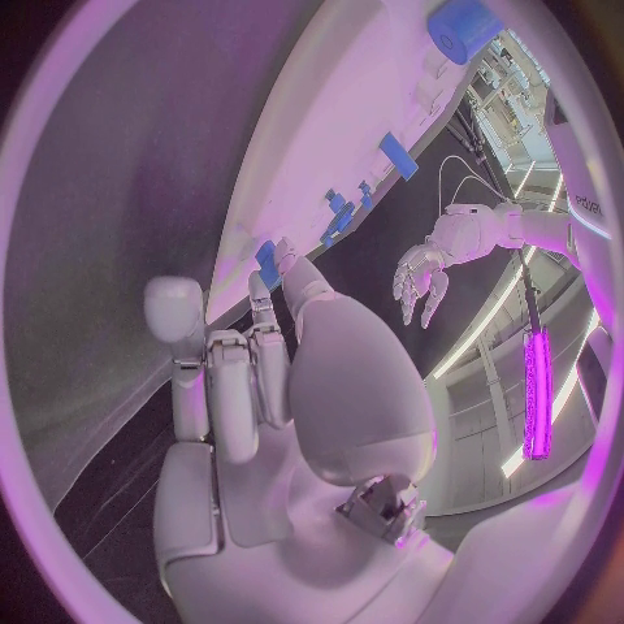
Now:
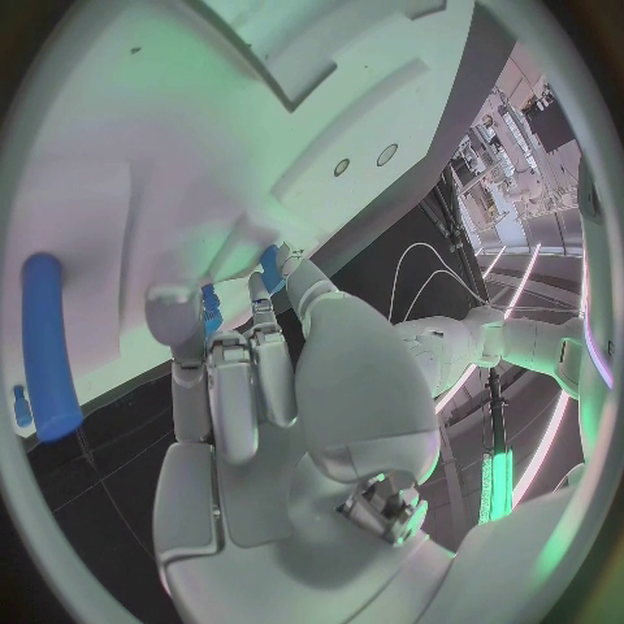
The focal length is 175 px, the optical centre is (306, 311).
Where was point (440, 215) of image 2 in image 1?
[464, 134]
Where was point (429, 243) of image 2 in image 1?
[459, 156]
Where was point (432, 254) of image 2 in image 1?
[462, 164]
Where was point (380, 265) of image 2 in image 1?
[420, 183]
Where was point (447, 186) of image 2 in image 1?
[467, 109]
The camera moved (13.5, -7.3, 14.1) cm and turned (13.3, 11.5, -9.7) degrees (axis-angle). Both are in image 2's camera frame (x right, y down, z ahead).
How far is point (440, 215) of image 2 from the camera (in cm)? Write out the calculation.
Match in image 1: (464, 134)
Lens distortion: too large to triangulate
Depth by eye ≈ 53.0 cm
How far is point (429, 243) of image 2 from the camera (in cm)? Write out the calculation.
Match in image 1: (459, 156)
Lens distortion: too large to triangulate
Depth by eye ≈ 55.0 cm
